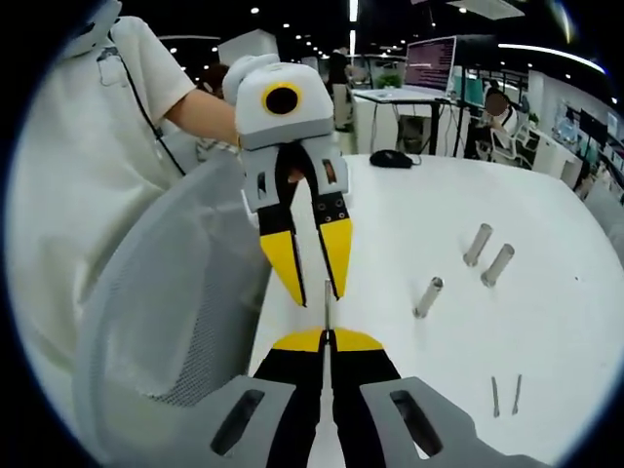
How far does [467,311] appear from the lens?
0.632 ft

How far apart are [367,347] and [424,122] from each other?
2.44 meters

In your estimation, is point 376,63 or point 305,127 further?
point 376,63

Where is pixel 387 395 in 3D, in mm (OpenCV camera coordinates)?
(20, 47, 46)

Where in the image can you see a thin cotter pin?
(328, 292)

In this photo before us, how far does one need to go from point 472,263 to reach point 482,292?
1.82 inches

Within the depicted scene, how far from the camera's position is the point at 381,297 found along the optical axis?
22.9 cm

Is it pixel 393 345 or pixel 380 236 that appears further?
pixel 380 236

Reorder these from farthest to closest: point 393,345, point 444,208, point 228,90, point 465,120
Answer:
point 465,120
point 444,208
point 393,345
point 228,90

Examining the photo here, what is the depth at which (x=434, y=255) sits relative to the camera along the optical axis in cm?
26.2

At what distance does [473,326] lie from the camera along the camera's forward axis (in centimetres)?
17.8

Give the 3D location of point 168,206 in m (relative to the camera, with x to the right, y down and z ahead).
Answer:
(-0.183, -0.038, 0.195)

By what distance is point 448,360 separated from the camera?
0.16 m

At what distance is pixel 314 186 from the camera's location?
146 millimetres

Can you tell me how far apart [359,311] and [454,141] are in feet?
6.97

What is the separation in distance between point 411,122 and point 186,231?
2511mm

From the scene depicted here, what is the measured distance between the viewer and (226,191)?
0.922ft

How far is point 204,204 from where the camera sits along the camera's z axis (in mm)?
246
